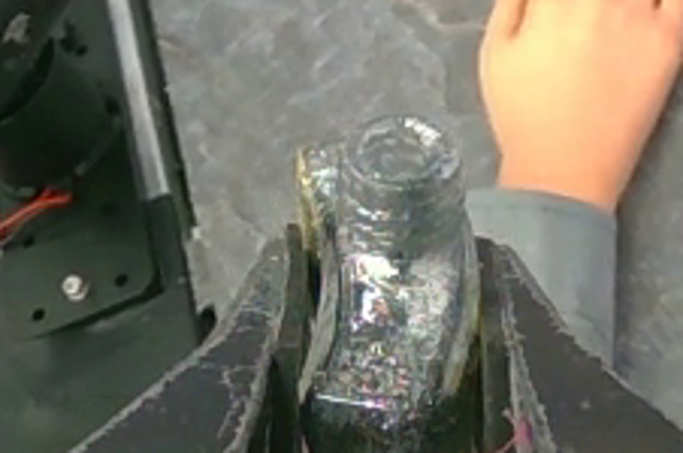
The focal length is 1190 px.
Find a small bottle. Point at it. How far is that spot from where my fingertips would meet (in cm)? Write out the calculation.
Where the fingertips would meet: pixel (402, 273), depth ≈ 14.9 cm
Small bottle: pixel (394, 345), depth ≈ 11.1 cm
Ahead = object depth − fingertip depth = 11.1 − 14.9 = -3.8 cm
Right of the fingertips ≈ 0.0 cm
Down from the fingertips ≈ 0.2 cm
Total distance = √(ahead² + right² + down²) = √((-3.8)² + 0.0² + 0.2²) = 3.8 cm
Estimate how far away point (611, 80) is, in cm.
47.8
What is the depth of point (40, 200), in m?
0.544
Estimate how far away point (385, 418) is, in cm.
10.9
